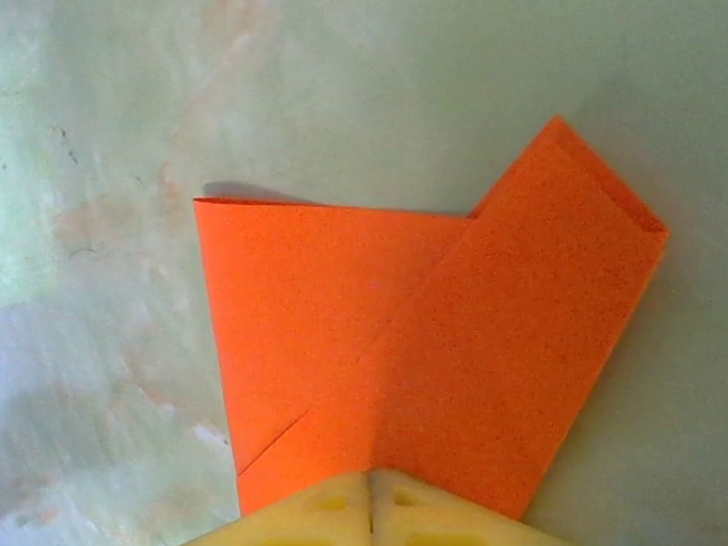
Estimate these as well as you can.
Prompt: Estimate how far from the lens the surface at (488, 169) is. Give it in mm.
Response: 65 mm

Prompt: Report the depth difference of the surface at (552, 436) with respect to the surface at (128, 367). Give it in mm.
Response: -94 mm

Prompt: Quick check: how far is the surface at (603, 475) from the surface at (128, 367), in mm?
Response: 136 mm

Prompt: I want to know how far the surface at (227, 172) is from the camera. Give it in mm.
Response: 102 mm

